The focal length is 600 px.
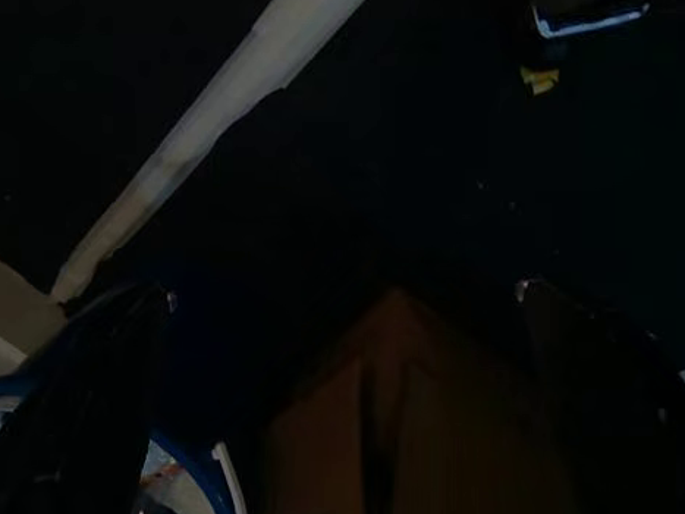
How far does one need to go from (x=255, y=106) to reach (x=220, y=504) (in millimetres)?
371

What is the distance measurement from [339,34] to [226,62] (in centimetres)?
11.4

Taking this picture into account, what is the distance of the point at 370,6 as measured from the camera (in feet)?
1.78

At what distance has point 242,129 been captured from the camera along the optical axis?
61.6 cm

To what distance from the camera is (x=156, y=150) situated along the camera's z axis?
64.5 centimetres

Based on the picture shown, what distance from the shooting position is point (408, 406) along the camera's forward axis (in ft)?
1.72

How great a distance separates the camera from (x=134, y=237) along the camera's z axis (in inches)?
27.46

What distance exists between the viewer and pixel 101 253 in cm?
72.5

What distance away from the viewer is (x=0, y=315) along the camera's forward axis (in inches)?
30.00

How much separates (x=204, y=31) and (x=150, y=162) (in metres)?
0.16

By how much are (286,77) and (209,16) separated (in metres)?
0.10

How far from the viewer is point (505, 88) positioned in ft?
1.88

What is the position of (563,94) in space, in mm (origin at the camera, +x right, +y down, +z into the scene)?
(209, -154, 571)

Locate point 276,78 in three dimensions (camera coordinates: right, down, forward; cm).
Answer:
(-6.5, -17.6, 57.6)

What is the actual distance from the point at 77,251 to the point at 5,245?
0.11m

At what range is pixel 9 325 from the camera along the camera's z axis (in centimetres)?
76.4

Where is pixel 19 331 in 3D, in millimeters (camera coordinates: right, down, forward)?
(-425, 98, 768)
